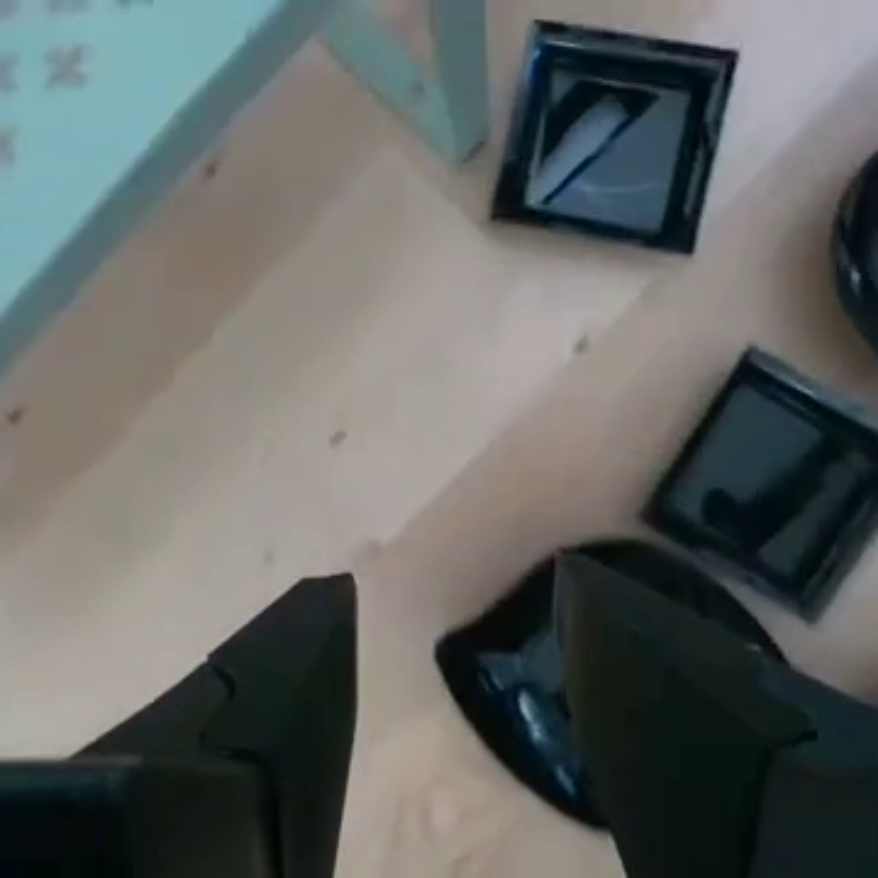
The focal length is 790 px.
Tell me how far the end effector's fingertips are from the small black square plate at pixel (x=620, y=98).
approx. 18.9cm
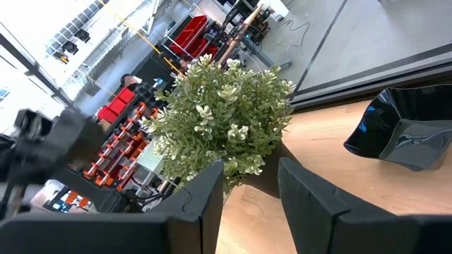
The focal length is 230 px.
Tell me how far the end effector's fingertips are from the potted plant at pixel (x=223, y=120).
approx. 14.1cm
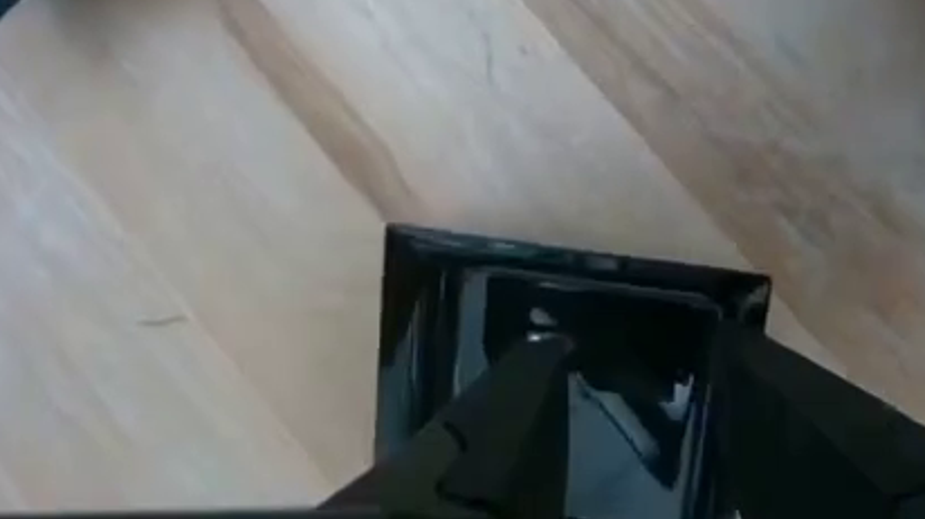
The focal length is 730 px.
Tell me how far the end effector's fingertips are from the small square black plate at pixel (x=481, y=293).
approx. 3.1cm
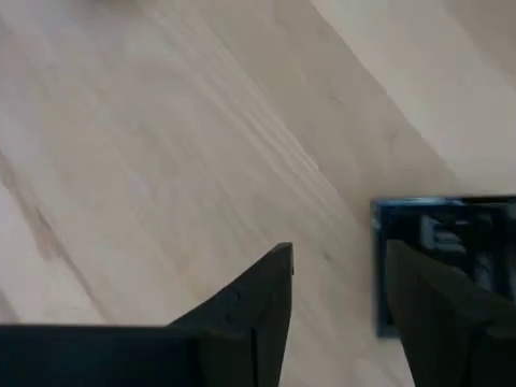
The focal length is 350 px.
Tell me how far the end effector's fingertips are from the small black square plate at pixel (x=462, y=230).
approx. 7.2cm
